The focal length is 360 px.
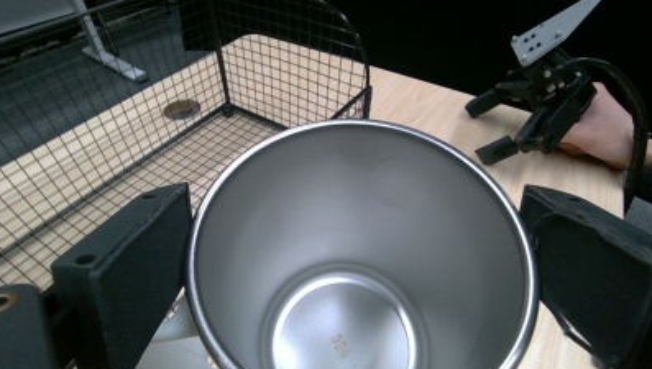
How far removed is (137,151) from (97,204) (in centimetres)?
8.6

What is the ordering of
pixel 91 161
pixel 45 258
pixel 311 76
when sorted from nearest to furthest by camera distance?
pixel 45 258, pixel 91 161, pixel 311 76

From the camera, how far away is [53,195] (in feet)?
1.206

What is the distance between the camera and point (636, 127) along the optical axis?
0.353m

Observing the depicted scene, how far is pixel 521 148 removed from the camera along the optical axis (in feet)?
1.235

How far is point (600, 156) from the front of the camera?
1.275ft

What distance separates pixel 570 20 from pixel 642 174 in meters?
0.182

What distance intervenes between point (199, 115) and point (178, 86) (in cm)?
9.4

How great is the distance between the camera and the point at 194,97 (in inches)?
19.89

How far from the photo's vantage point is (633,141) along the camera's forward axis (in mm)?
369

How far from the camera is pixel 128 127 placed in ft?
1.477

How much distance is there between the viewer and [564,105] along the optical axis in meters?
0.356

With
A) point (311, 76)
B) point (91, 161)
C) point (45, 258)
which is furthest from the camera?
point (311, 76)

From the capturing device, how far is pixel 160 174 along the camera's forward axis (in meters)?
0.386

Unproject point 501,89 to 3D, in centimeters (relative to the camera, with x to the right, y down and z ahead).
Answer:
(21.9, -11.9, 44.3)

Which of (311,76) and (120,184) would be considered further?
(311,76)

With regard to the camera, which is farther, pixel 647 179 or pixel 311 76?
pixel 311 76

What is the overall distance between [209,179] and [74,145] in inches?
7.36

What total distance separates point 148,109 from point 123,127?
0.144ft

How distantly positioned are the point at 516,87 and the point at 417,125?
121mm

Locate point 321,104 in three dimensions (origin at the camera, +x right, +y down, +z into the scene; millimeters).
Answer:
(-7, -112, 494)

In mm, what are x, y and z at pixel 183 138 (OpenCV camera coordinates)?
(-174, -56, 432)
